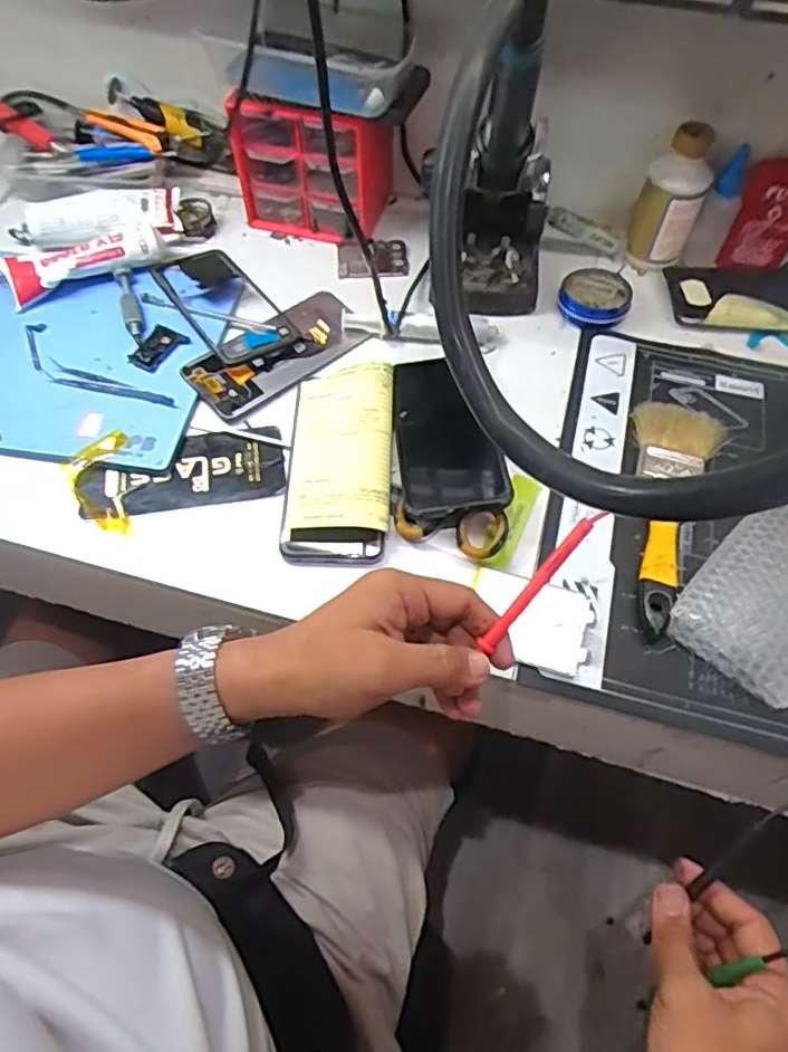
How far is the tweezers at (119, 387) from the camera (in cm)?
55.0
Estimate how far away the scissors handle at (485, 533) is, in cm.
48.2
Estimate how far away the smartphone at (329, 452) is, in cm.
50.8
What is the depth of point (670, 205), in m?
0.571
